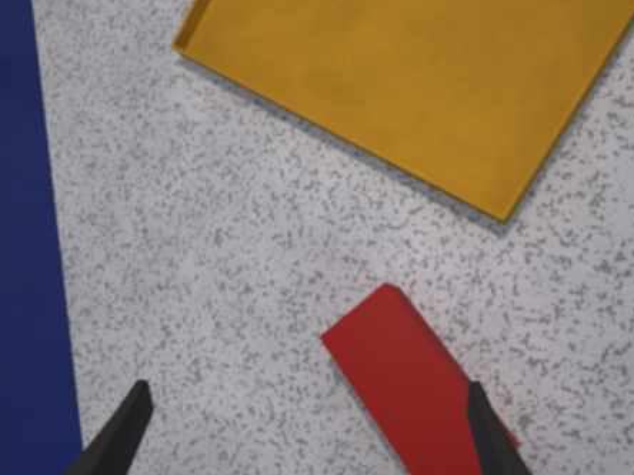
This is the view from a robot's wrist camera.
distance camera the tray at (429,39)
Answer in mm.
289 millimeters
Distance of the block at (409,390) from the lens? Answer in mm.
238 millimeters
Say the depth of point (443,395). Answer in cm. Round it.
23 centimeters
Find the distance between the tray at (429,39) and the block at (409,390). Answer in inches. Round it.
7 inches
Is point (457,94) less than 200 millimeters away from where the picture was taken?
Nope
